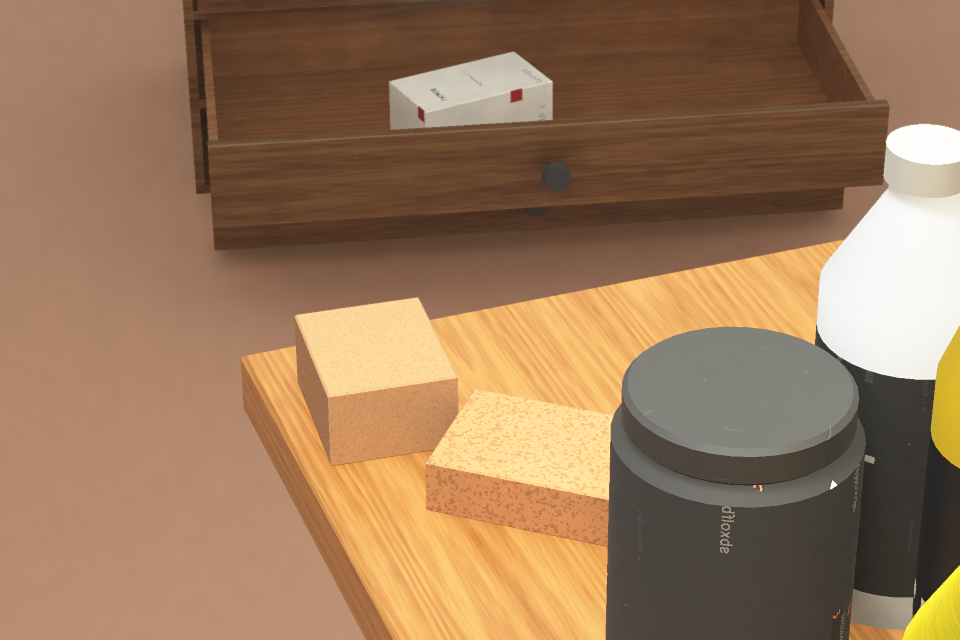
How far away from the viewer does the bottle @ (896, 351) sit (centimetres)? No need to be exact. Reply in plain English. -> Roughly 90 cm from the viewpoint.
what depth is the jar @ (734, 491) at
In centimetres, please. No need to be exact. Reply in plain English. -> 87 cm or so.
What distance separates the box @ (375, 380) from the camera (centimetres)? No need to be exact. Reply in plain English. -> Maybe 105 cm.
is point (622, 40) nearer to camera compared to point (938, 465) -> No.
